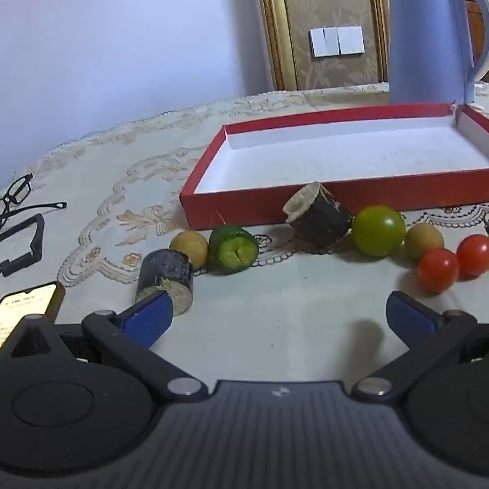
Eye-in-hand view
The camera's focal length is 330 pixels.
Could a parallel gripper set to 0.69 inches close around the green tomato at (377,226)? Write 1 for yes and 0 for no.
0
Which has the lower depth value, the yellow fruit at (189,242) or the pale blue electric kettle?
the yellow fruit
Can you tell how far the phone at (44,299) is from the camera? Say it as you would aloud.
eight inches
